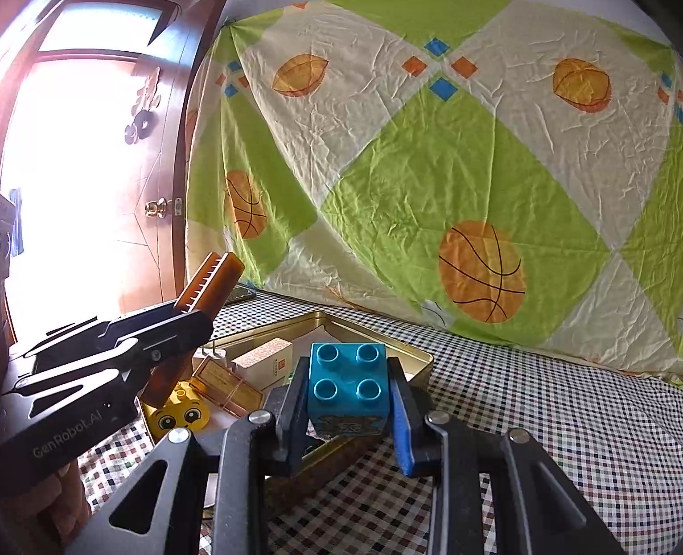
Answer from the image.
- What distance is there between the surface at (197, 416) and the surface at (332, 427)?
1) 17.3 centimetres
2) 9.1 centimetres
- 1)
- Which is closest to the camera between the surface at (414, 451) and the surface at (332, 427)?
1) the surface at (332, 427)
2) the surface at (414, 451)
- 2)
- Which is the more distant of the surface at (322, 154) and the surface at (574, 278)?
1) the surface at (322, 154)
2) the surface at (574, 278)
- 1)
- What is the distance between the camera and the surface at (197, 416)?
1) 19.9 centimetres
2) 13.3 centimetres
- 1)
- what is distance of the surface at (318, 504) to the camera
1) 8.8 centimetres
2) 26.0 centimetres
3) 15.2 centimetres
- 3)
